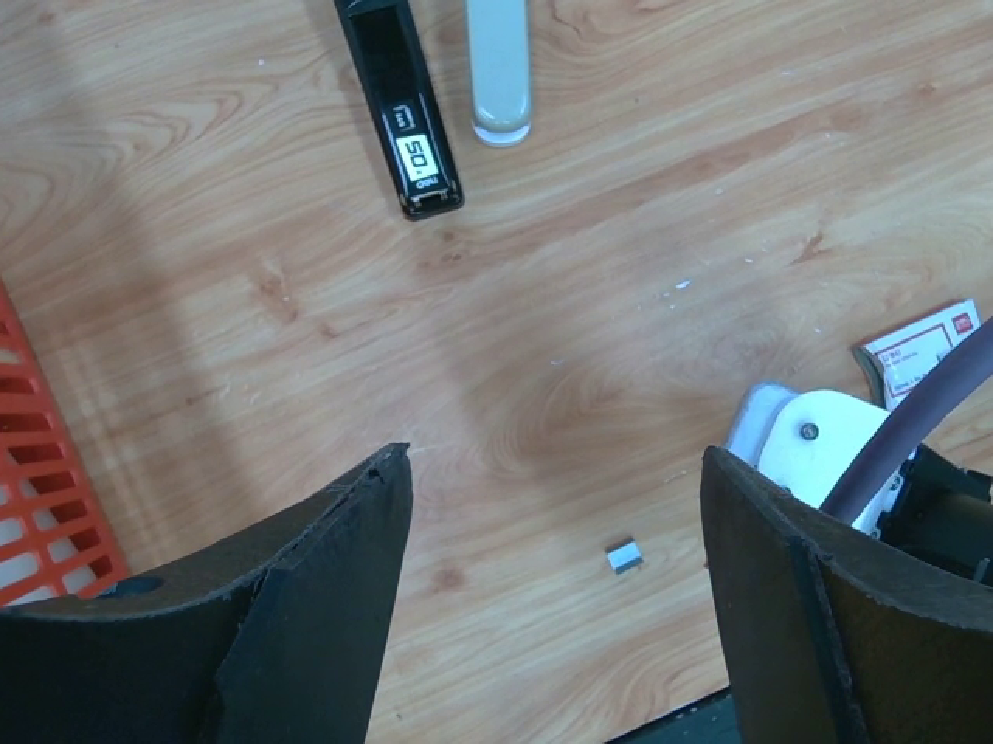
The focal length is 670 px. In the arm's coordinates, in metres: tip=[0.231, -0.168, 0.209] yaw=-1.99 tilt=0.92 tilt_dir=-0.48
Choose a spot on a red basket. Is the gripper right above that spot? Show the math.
Red basket: at (3, 541)
Spot straight below the gripper: (526, 421)
Error right in the picture ≈ -0.200 m
Error up in the picture ≈ -0.044 m
Picture right, in the arm's axes = (cos(yaw), sin(yaw)) = (cos(-1.99), sin(-1.99)) = (-0.407, -0.913)
Picture up, in the arm's axes = (-sin(yaw), cos(yaw)) = (0.913, -0.407)
Move = error right * picture right + error up * picture up = -0.200 * (-0.407, -0.913) + (-0.044) * (0.913, -0.407) = (0.041, 0.201) m
Target = tip + move = (0.231, -0.168) + (0.041, 0.201) = (0.272, 0.033) m
Distance to move = sqrt(0.041^2 + 0.201^2) = 0.205 m
Lined up (within 0.02 m)? 0.205 >= 0.02, so no
